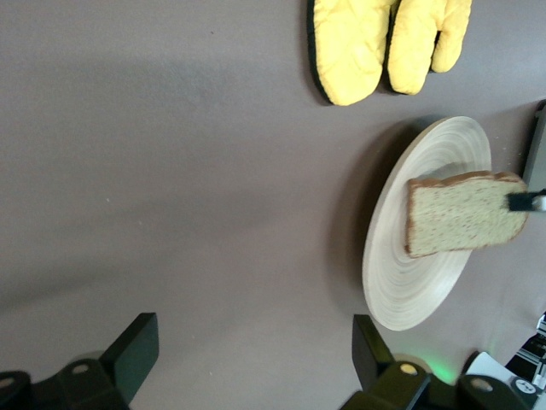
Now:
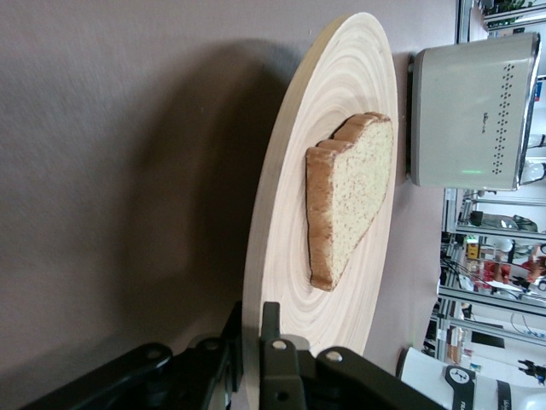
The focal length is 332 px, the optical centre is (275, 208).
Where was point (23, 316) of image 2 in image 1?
[313, 213]
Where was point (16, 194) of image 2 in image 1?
[322, 175]
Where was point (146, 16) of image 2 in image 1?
[368, 114]
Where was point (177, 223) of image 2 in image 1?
[357, 196]
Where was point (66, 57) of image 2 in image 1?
[343, 132]
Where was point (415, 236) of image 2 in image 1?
[514, 257]
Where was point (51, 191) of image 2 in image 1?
[329, 176]
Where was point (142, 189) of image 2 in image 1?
[350, 179]
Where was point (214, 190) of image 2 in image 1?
[374, 185]
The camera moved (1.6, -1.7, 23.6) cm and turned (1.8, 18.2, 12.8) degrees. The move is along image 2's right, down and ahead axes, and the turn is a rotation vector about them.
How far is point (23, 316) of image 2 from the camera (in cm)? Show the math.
In image 1: (313, 213)
Lens distortion: small
Corrected for the turn = (313, 213) rotated by (-1.8, -18.2, -12.8) degrees = (209, 227)
Parallax in x = 209 - 23 = 186 px
Pixels from centre = 209 - 275 = -66 px
Depth = (focal length * move right - pixels from centre * move ahead) / parallax = (332 * 1.6 - (-66) * 23.6) / 186 = (531.2 - (-1557.6)) / 186 = 2088.8 / 186 = 11.2 cm
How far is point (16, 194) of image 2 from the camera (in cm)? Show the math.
In image 1: (322, 175)
Lens distortion: small
Corrected for the turn = (322, 175) rotated by (-1.8, -18.2, -12.8) degrees = (209, 187)
Parallax in x = 209 - 16 = 193 px
Pixels from centre = 209 - 275 = -66 px
Depth = (focal length * move right - pixels from centre * move ahead) / parallax = (332 * 1.6 - (-66) * 23.6) / 193 = (531.2 - (-1557.6)) / 193 = 2088.8 / 193 = 10.8 cm
